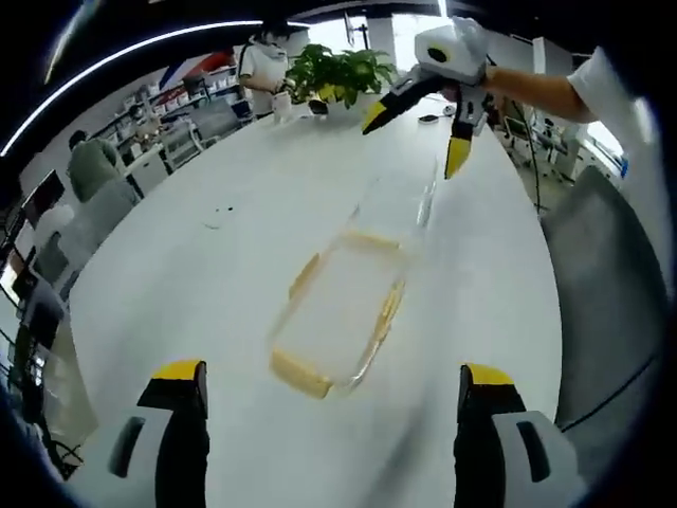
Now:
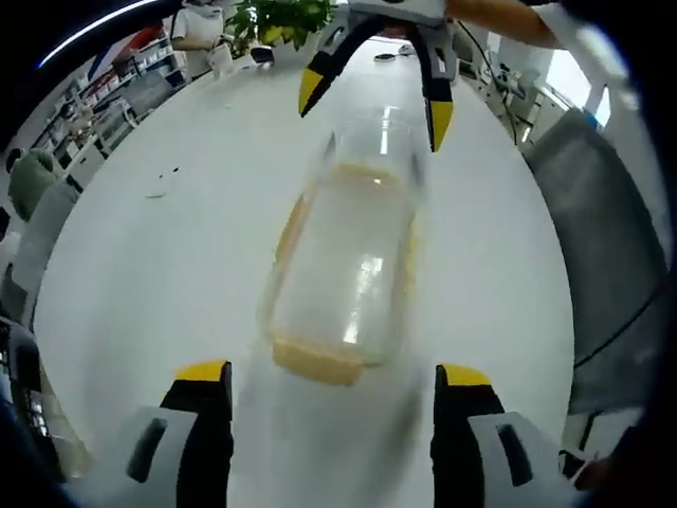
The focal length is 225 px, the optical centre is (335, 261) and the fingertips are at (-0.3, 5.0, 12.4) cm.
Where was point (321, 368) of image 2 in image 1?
[301, 378]
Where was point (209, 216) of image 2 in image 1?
[249, 252]
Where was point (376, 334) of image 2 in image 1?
[348, 362]
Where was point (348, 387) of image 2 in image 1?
[321, 399]
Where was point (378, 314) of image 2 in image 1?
[355, 349]
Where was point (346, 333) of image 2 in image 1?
[326, 358]
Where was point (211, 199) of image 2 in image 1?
[253, 238]
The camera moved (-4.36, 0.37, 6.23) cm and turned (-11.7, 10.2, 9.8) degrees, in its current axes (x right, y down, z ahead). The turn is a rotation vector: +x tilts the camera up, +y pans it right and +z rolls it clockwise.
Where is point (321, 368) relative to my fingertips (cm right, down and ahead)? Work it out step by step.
In image 1: (301, 378)
Lens distortion: small
With the camera's turn undone = (301, 378) rotated by (11.7, -10.2, -9.8) degrees = (279, 335)
Parallax in x = 279 - 321 = -42 px
Pixels from centre = 279 - 335 = -56 px
Depth = (focal length * move right - pixels from centre * move ahead) / parallax = (225 * (-4.36) - (-56) * 6.23) / (-42) = (-981 - (-348.88)) / (-42) = -632.12 / (-42) = 15.1 cm
Right of the camera: about -1.0 cm
Down from the camera: about 7.9 cm
Offset = (right, down, depth) - fingertips = (-1.0, 7.9, 15.1) - (-0.3, 5.0, 12.4) = (-0.7, 2.9, 2.7) cm
Would closing now pinch that exact spot? no
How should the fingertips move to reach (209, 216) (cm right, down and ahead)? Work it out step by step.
In image 1: (249, 252)
Lens distortion: too large to triangulate
Depth by eye: about 22.5 cm
Right of the camera: about -14.3 cm
Down from the camera: about -5.2 cm
Offset = (right, down, depth) - fingertips = (-14.3, -5.2, 22.5) - (-0.3, 5.0, 12.4) = (-14.0, -10.2, 10.1) cm
Would closing now pinch that exact spot? no
